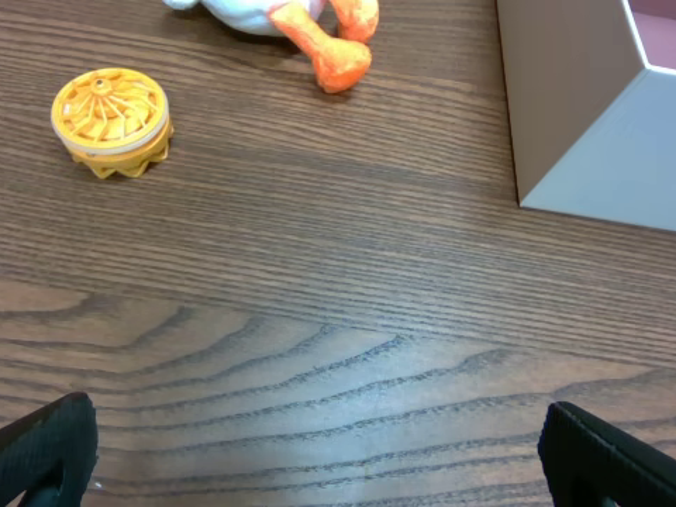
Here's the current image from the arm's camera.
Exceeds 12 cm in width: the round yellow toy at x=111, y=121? no
